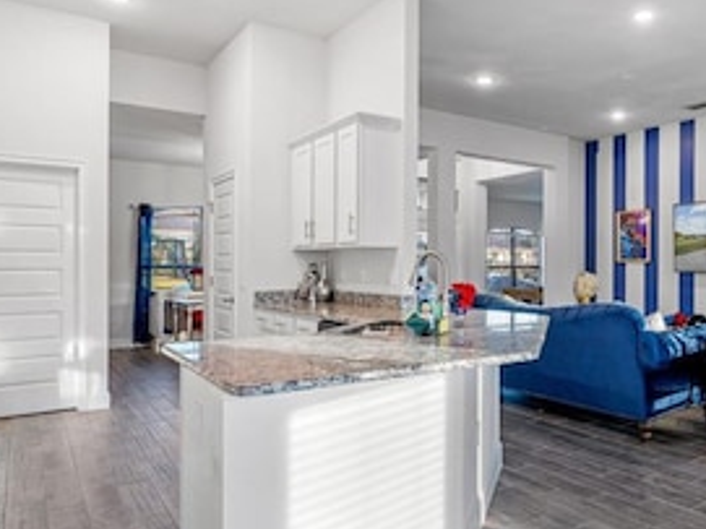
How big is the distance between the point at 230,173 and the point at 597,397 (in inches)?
147

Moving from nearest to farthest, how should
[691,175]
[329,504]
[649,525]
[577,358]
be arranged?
[329,504] → [649,525] → [577,358] → [691,175]

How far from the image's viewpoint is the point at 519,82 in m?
6.50

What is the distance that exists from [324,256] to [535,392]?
2.25 m

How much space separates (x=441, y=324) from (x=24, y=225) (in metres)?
4.03

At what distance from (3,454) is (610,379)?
3824 millimetres

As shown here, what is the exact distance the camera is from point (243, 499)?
79.2 inches

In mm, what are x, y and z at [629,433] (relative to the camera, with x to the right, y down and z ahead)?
(1907, 1166, 4091)

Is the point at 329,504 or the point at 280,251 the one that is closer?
the point at 329,504

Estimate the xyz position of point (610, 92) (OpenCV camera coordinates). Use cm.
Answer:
(279, -184, 656)

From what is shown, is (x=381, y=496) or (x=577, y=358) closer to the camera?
(x=381, y=496)

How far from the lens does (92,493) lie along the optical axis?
3.68 metres

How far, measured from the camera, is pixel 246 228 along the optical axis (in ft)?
19.2

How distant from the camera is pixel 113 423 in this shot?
17.3ft

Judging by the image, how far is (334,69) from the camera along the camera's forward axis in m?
5.77

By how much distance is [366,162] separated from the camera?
473 centimetres

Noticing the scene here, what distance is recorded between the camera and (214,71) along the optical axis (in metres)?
6.75

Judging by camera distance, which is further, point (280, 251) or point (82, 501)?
point (280, 251)

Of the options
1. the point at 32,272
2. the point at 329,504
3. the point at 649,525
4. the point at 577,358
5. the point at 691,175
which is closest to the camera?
the point at 329,504

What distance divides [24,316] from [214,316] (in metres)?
1.52

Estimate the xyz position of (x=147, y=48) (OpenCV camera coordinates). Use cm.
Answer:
(-172, -194, 659)

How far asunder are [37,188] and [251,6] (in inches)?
85.4

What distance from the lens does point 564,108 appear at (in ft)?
24.0
